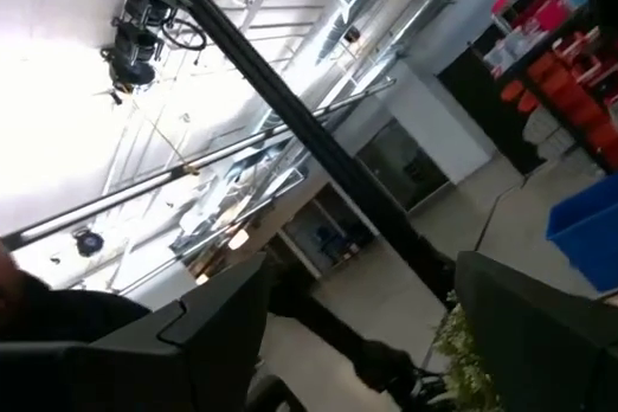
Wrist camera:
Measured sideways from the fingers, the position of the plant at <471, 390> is 15.4 cm to the right.
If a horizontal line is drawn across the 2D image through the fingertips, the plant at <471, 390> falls below it.
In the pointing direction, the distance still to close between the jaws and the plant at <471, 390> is 22.9 cm.
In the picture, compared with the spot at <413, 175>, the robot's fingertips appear lower.
